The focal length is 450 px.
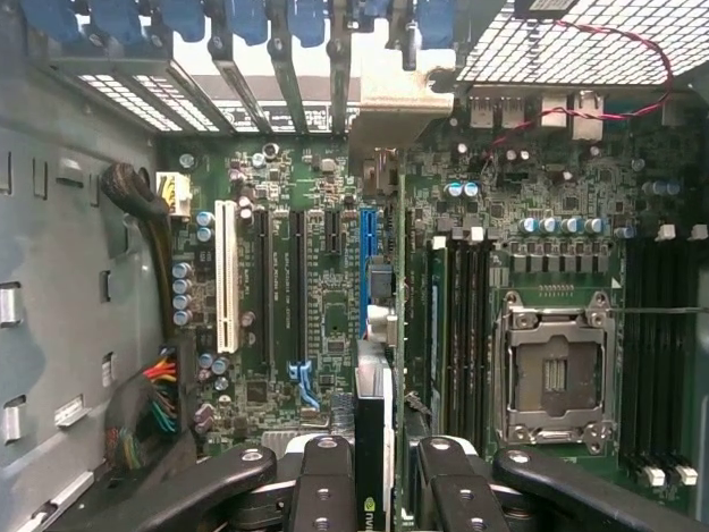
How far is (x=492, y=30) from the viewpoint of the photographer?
0.172 meters

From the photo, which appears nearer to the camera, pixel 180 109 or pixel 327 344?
pixel 180 109

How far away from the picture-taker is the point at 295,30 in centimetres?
14.4

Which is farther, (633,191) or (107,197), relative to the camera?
(633,191)

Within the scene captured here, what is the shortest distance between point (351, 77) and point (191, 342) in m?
0.170

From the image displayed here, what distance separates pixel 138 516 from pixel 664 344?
30.3 centimetres

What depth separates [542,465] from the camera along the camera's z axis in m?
0.096

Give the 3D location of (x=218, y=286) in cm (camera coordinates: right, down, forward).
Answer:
(-7.6, 1.1, 25.0)

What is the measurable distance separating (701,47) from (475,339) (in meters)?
0.175

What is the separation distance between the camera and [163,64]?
0.155 m

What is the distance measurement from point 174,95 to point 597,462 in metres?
0.315

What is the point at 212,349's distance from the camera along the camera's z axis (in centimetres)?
26.2

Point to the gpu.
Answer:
(374, 442)

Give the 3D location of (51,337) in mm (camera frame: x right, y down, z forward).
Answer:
(-113, 27, 165)

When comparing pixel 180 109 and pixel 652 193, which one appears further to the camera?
pixel 652 193

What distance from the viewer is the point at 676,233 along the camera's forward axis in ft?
0.854

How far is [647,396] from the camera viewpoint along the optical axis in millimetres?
274

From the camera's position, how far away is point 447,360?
267mm
